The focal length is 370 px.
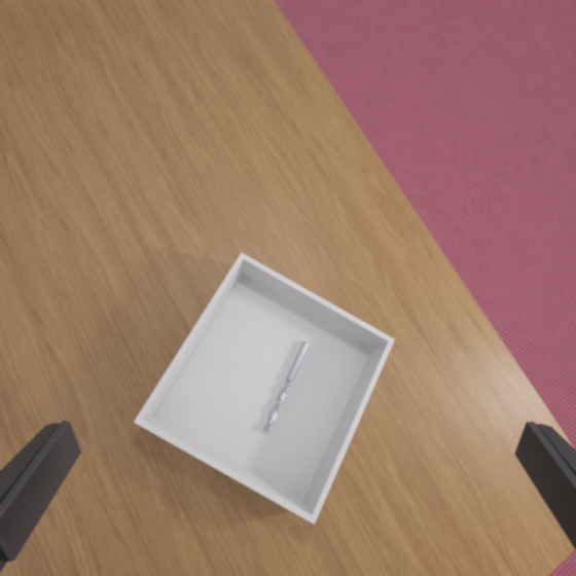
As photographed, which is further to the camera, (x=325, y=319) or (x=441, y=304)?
(x=441, y=304)

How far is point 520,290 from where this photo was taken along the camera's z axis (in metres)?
1.552

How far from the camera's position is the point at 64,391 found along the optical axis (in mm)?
357

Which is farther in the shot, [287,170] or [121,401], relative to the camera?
[287,170]

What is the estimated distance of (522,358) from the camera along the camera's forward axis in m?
1.468

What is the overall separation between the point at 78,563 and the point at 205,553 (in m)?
0.108

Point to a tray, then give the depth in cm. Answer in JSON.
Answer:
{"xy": [251, 381], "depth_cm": 38.3}

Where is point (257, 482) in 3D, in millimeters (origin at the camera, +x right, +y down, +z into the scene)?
(-27, 173, 327)

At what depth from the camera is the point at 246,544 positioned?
34.6 cm

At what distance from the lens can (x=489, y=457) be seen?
15.87 inches

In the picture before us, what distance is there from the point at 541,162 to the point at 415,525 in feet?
6.420

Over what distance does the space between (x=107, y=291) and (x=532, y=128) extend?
7.043 ft

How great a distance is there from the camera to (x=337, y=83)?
5.585 feet

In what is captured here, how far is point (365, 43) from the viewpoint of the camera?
5.894 feet

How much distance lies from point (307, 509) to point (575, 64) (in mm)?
2665

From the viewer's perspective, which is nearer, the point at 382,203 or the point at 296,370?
the point at 296,370

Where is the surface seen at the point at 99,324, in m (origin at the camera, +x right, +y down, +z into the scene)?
(-0.194, 0.038, 0.378)

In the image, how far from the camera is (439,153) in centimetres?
168.3
